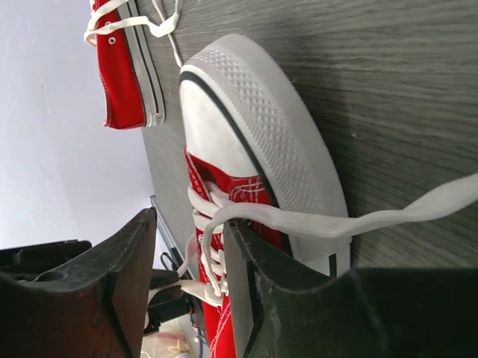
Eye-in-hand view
hand lateral shift for the shoe near (262, 171): 3cm right
